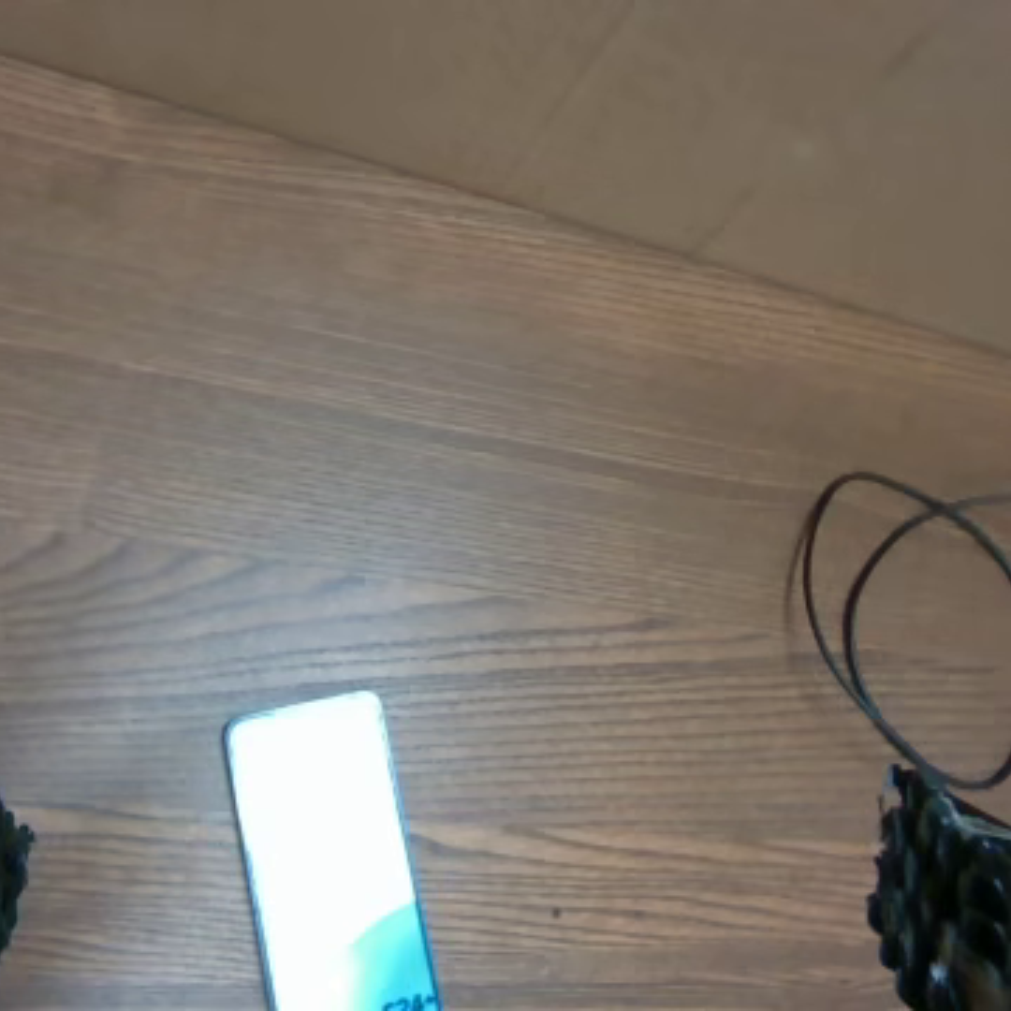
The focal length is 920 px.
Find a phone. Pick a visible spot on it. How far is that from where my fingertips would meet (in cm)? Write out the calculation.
Where the fingertips would meet: pixel (448, 830), depth: about 9.5 cm
Phone: pixel (315, 787), depth: about 42.9 cm
Ahead = object depth - fingertip depth = 42.9 - 9.5 = 33.4 cm
Right of the fingertips: about -6.6 cm
Down from the fingertips: about 9.8 cm
Straight-line distance = sqrt(ahead^2 + right^2 + down^2) = sqrt(33.4^2 + (-6.6)^2 + 9.8^2) = 35.4 cm
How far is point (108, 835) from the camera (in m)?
0.399
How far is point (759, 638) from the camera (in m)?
0.557
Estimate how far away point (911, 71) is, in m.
0.474
